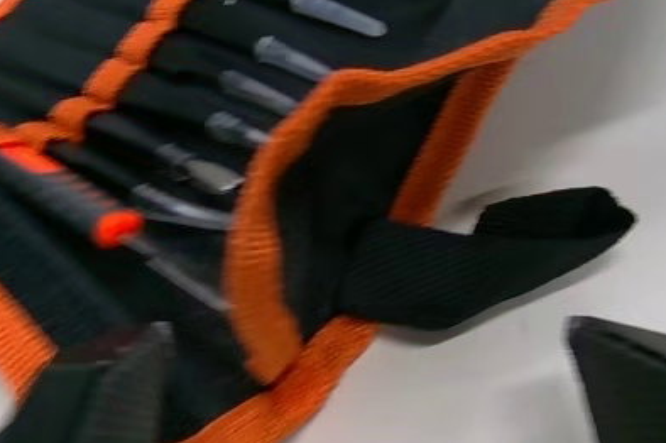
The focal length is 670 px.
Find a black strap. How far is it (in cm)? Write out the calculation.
Position in the image: (482, 252)
Endpoints: (340, 288), (623, 238)
Size in the image = √((623 - 340)² + (288 - 238)²) = 287 px
Actual size ≈ 5.2 cm
Depth = focal length × actual size / size in the image = 670 × 5.2 / 287 = 12.1 cm
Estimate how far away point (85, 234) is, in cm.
13.4
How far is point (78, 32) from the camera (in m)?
0.184
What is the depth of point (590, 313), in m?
0.121
